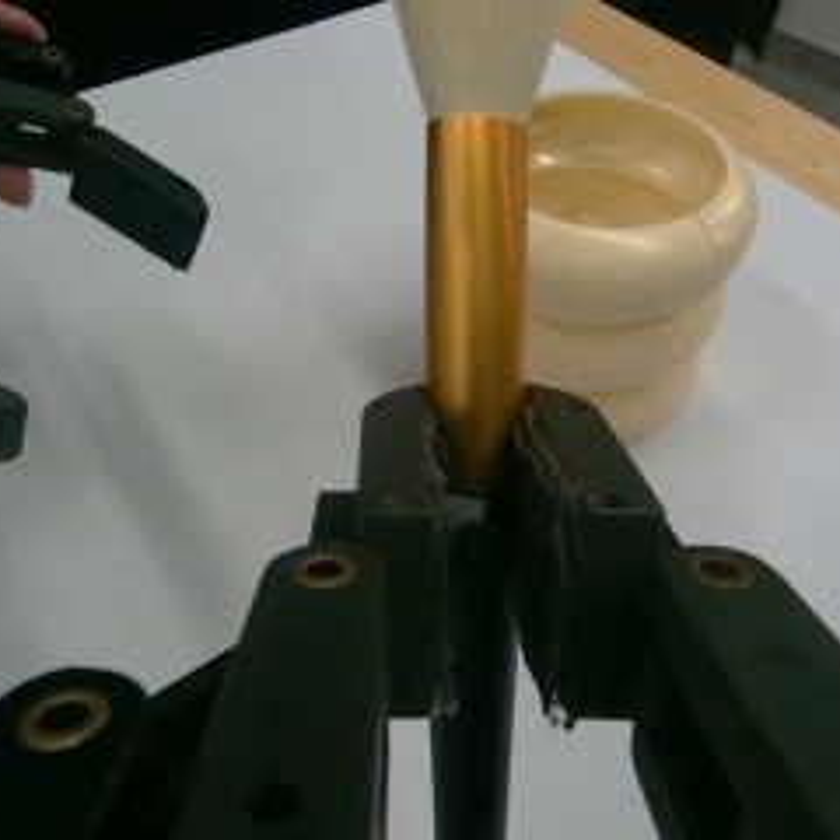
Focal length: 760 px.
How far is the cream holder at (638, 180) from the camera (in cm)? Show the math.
Physical size ≈ 11.7 cm
Edge pixels: (639, 432), (645, 100)
Size in pixels = √((645 − 639)² + (432 − 100)²) = 332 px
Depth = focal length × physical size ÷ size in pixels = 760 × 11.7 ÷ 332 = 26.8 cm
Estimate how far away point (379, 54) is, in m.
0.486
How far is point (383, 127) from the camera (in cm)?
43.4
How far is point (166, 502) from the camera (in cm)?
28.2
